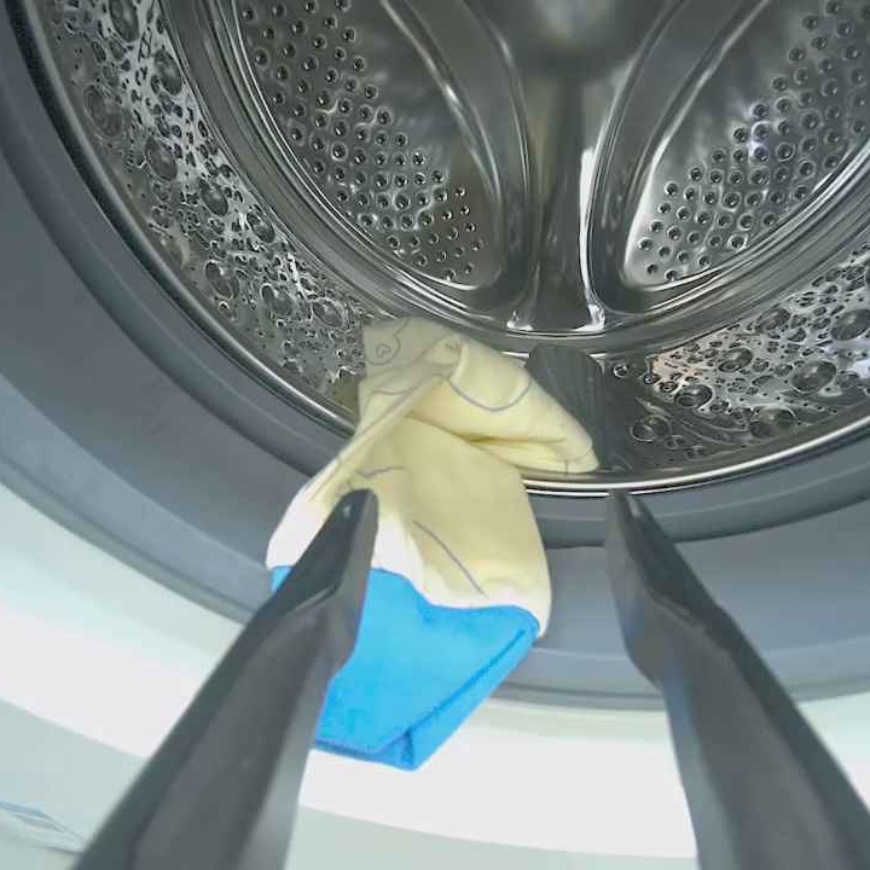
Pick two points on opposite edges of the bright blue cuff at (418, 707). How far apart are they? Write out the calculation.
Actual size ≈ 4.3 cm
Opposite edges: (401, 767), (448, 606)
Apparent size = √((448 - 401)² + (767 - 606)²) = 168 px
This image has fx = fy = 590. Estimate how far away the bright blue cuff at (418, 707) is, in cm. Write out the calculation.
Distance = focal length × actual size / apparent size = 590 × 4.3 / 168 = 15.1 cm
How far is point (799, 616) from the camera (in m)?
0.167
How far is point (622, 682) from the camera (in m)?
0.184
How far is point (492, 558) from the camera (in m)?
0.178
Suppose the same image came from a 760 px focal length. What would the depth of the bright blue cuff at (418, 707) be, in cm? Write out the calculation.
Distance = focal length × actual size / apparent size = 760 × 4.3 / 168 = 19.5 cm
